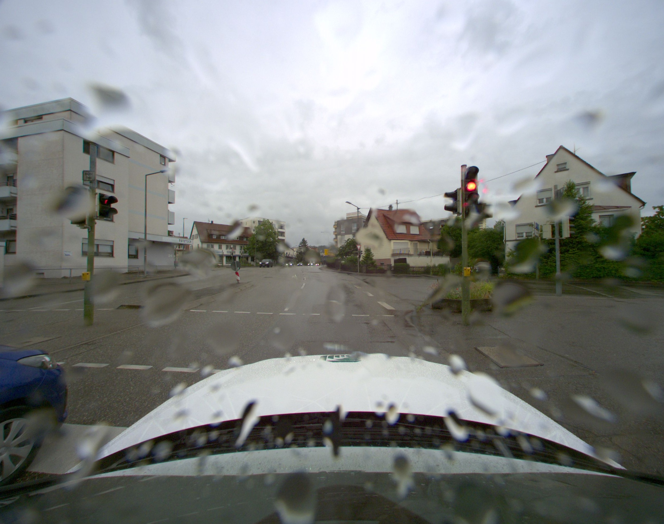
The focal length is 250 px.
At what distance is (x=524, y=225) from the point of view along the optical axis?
22.8 meters

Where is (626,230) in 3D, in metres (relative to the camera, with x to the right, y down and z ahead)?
(20.01, -2.05, 17.14)

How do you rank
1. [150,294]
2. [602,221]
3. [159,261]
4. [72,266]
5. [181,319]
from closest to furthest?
[181,319], [150,294], [602,221], [72,266], [159,261]

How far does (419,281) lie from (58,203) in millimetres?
29115

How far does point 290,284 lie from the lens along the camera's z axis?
15504mm

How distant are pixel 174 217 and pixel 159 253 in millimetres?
5140

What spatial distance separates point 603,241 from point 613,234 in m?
0.63

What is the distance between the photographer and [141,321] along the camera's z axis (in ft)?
20.2

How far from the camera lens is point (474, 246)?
99.0 feet

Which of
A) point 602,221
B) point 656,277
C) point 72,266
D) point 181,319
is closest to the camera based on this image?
point 181,319

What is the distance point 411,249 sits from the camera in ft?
112

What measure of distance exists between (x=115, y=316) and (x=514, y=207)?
28596 millimetres

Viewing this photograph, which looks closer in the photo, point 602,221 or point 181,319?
point 181,319

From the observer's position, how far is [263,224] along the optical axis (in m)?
75.0

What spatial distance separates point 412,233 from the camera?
35155 mm

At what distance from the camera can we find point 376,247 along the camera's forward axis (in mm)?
35361

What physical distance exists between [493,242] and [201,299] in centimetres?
2925

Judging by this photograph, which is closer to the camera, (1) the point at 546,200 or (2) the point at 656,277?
(2) the point at 656,277

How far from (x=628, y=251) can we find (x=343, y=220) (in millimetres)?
52101

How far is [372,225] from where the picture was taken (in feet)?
119

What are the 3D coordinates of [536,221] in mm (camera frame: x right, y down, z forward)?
(17779, -3432, 22061)

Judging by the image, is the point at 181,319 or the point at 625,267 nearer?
the point at 181,319

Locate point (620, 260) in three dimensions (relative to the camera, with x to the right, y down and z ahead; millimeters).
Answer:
(19484, -6, 17039)
